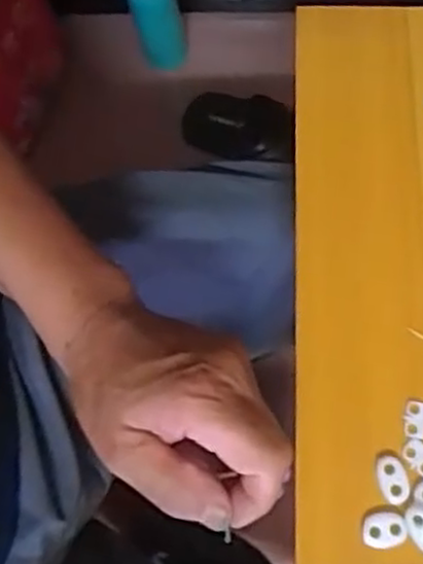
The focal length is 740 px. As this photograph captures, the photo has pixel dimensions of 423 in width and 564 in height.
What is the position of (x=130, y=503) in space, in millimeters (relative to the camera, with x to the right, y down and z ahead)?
(-70, 185, 693)

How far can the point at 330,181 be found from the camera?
46.8 centimetres

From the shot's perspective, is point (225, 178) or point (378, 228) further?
point (225, 178)

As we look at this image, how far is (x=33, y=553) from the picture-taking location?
0.491 metres

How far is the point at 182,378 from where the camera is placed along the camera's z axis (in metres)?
0.361

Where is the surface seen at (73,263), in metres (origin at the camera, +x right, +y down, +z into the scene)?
(-0.075, -0.012, 0.410)

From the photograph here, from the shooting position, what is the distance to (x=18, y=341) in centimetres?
50.3

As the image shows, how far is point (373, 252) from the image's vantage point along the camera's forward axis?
0.464 m

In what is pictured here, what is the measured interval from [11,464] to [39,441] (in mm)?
21

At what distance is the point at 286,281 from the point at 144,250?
0.330ft

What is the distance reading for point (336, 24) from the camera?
0.465 meters

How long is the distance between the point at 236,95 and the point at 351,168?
52.6 centimetres

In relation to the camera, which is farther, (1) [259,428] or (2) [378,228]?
(2) [378,228]

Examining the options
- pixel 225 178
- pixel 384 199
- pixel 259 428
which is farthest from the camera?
pixel 225 178

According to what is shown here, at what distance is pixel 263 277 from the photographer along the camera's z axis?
52.2 centimetres

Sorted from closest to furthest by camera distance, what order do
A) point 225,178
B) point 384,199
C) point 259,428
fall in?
point 259,428 < point 384,199 < point 225,178

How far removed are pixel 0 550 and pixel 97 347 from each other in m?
0.174

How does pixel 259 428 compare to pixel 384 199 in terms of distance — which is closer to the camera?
pixel 259 428

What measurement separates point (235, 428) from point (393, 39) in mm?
266

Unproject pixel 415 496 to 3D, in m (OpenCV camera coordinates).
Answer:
(0.104, 0.105, 0.401)

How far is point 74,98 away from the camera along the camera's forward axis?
3.304 feet

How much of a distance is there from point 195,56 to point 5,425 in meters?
0.694

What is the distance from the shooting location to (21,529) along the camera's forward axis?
0.489 m
